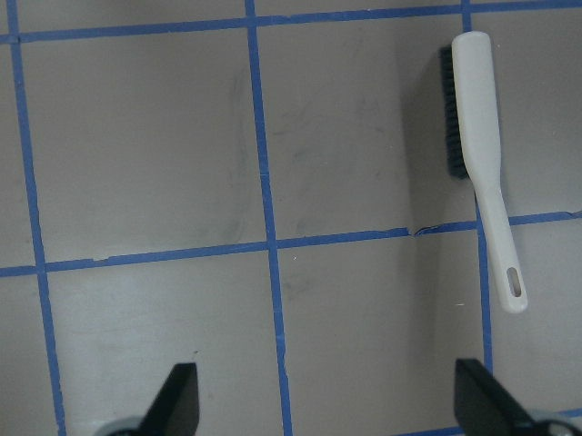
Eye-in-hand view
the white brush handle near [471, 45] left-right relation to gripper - Right.
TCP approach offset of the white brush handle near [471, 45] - 279 mm.
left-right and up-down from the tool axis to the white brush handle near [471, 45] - Right 166 mm; up 206 mm.
